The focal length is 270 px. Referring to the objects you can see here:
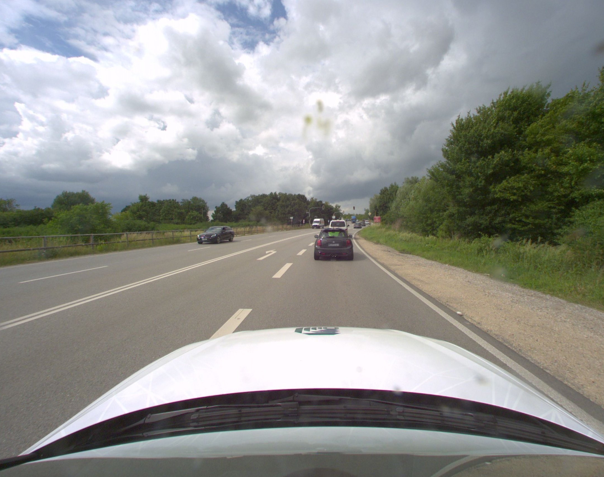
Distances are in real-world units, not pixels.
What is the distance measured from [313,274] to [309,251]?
24.3 feet

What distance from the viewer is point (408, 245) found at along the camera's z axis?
18.4 m

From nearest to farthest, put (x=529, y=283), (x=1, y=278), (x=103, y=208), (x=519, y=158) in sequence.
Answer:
(x=529, y=283) < (x=1, y=278) < (x=519, y=158) < (x=103, y=208)

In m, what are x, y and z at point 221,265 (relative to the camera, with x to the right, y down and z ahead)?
(-3.08, 1.02, 10.61)

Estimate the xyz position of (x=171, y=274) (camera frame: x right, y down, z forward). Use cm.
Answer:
(-415, 113, 890)

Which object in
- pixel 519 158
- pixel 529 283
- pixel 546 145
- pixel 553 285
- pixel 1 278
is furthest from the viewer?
pixel 519 158

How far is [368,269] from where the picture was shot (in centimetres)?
926

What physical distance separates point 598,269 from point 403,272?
4.65 meters

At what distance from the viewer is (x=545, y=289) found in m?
6.94

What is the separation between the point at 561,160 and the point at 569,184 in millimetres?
1620

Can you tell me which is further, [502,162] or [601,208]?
[502,162]

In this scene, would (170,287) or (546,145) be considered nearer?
(170,287)

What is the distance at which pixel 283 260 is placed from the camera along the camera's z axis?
39.1ft

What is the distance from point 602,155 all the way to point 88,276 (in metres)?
20.4

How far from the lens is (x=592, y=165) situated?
11.0m

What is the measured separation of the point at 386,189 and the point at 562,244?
61806mm

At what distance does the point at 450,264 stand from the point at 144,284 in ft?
36.7

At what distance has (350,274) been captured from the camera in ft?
27.2

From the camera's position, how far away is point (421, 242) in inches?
719

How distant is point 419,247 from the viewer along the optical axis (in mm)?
16312

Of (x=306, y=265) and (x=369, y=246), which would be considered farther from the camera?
(x=369, y=246)

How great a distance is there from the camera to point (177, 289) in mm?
6824

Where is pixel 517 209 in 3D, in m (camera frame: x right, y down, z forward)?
(13.03, -1.76, 15.66)
